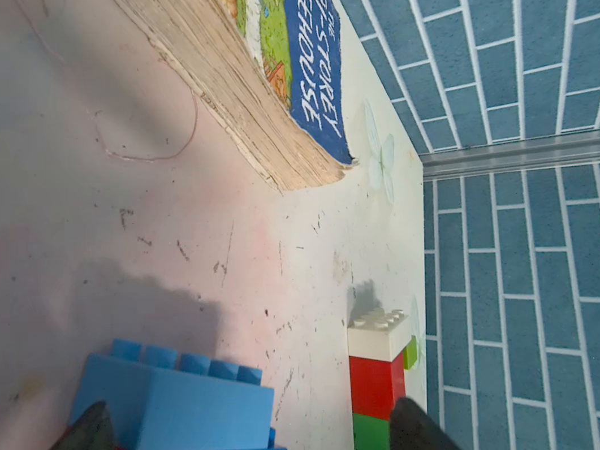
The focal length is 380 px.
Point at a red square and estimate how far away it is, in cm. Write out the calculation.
Location: (378, 387)
Endpoints: (351, 389), (404, 385)
Size in the image = √((404 − 351)² + (389 − 385)²) = 53 px
Actual size ≈ 3.8 cm
Distance from the camera = focal length × actual size ÷ size in the image = 380 × 3.8 ÷ 53 = 27.2 cm
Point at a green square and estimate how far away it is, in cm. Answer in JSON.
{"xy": [371, 429], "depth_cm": 26.9}
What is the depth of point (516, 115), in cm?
51.9
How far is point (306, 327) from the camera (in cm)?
23.4
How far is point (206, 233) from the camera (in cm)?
16.7
